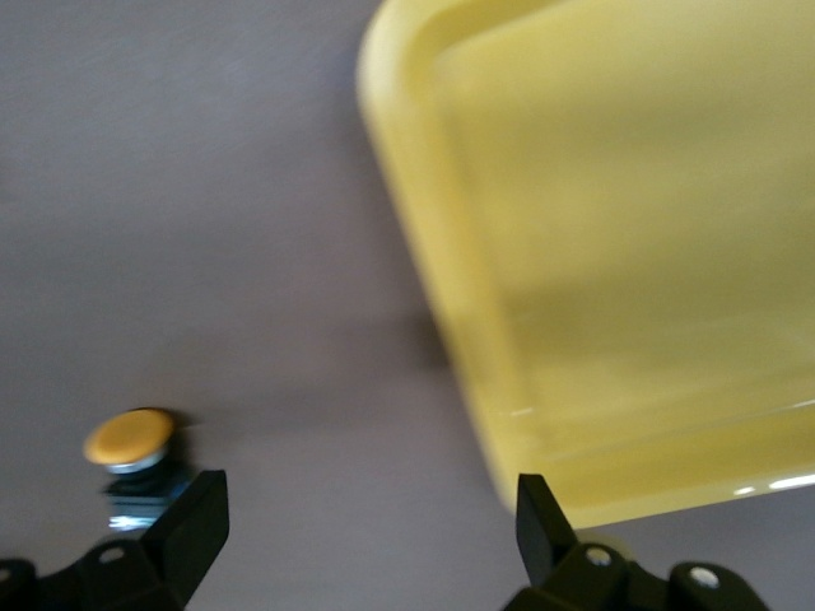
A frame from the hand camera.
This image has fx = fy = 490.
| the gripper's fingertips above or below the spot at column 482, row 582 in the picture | above |
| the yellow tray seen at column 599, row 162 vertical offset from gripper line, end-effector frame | up 0.116 m |
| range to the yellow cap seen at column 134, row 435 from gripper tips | 0.173 m |
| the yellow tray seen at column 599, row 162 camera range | 0.212 m |
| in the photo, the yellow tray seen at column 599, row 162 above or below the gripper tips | above |
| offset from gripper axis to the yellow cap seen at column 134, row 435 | left 0.138 m / down 0.022 m |
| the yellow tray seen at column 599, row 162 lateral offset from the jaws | right 0.093 m |
